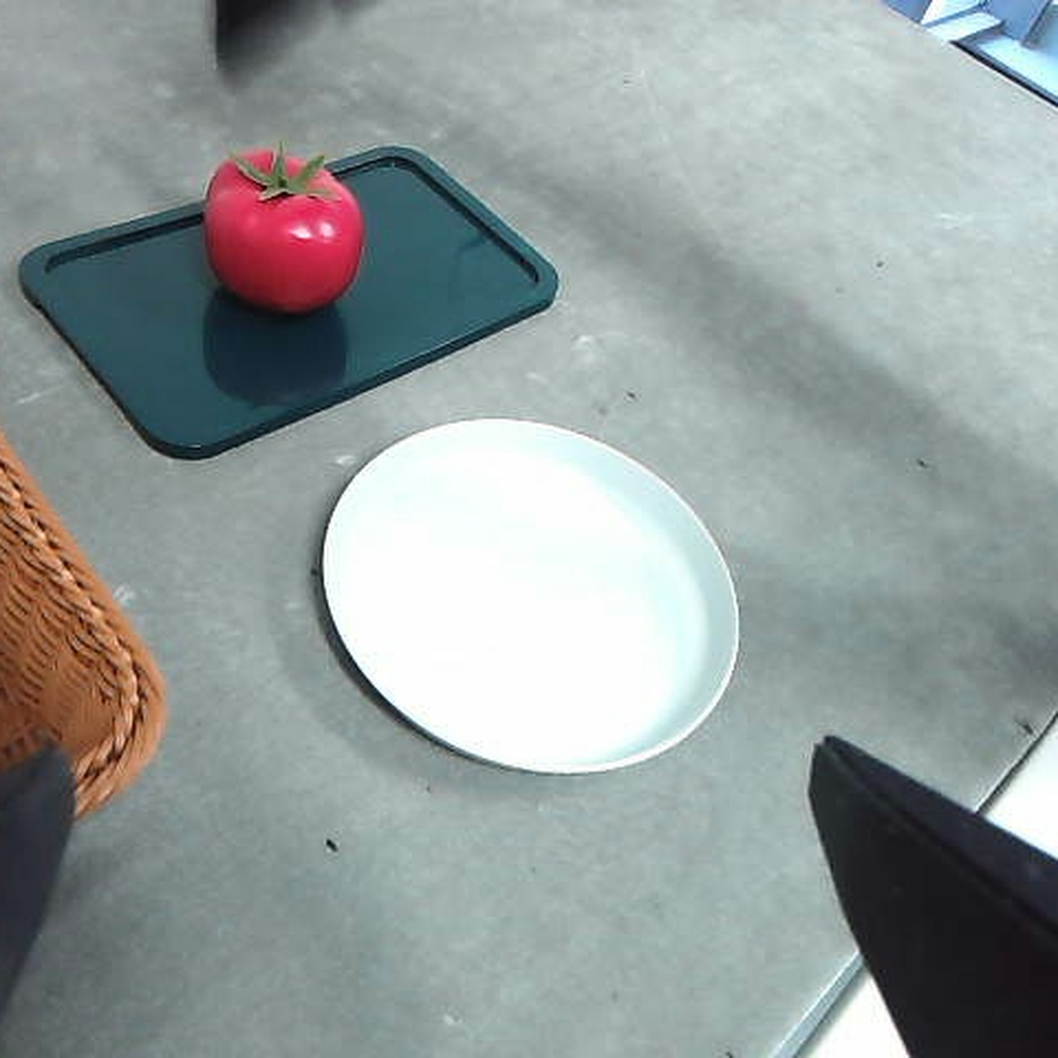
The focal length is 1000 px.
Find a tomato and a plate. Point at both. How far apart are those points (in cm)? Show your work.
Tomato: pixel (287, 228), depth ~ 49.4 cm
Plate: pixel (532, 594), depth ~ 45.5 cm
Gap across the image ~ 21.3 cm
Depth gap = 49.4 - 45.5 = 3.9 cm
Total distance = sqrt(gap across the image**2 + depth gap**2) = sqrt(21.3**2 + 3.9**2) = 21.7 cm
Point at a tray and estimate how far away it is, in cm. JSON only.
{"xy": [430, 278], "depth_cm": 58.4}
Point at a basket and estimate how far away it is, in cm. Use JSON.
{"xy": [34, 620], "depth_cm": 36.0}
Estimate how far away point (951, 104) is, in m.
0.865
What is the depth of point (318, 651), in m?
0.420
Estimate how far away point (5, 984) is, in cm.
10.8
